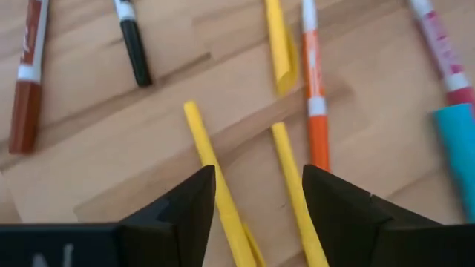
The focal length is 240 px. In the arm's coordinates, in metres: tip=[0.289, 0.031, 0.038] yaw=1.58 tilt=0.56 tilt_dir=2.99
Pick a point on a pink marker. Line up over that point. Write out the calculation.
Pink marker: at (461, 96)
Where the gripper would land: (247, 179)
Gap right in the image ≈ 0.149 m
Gap up in the image ≈ 0.058 m
Image right, in the arm's axes = (cos(yaw), sin(yaw)) = (cos(1.58), sin(1.58)) = (-0.009, 1.000)
Image up, in the arm's axes = (-sin(yaw), cos(yaw)) = (-1.000, -0.009)
Move = gap right · image right + gap up · image up = 0.149 · (-0.009, 1.000) + 0.058 · (-1.000, -0.009) = (-0.059, 0.148) m
Target = tip + move = (0.289, 0.031) + (-0.059, 0.148) = (0.230, 0.179) m
Length of the move = √((-0.059)² + 0.148²) = 0.159 m
Already lined up (within 0.02 m)? 0.159 ≥ 0.02, so no
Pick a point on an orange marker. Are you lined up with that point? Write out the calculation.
Orange marker: at (315, 93)
Where the gripper would land: (247, 179)
Gap right in the image ≈ 0.045 m
Gap up in the image ≈ 0.057 m
Image right, in the arm's axes = (cos(yaw), sin(yaw)) = (cos(1.58), sin(1.58)) = (-0.009, 1.000)
Image up, in the arm's axes = (-sin(yaw), cos(yaw)) = (-1.000, -0.009)
Move = gap right · image right + gap up · image up = 0.045 · (-0.009, 1.000) + 0.057 · (-1.000, -0.009) = (-0.057, 0.044) m
Target = tip + move = (0.289, 0.031) + (-0.057, 0.044) = (0.232, 0.075) m
Length of the move = √((-0.057)² + 0.044²) = 0.072 m
Lined up (within 0.02 m)? 0.072 ≥ 0.02, so no
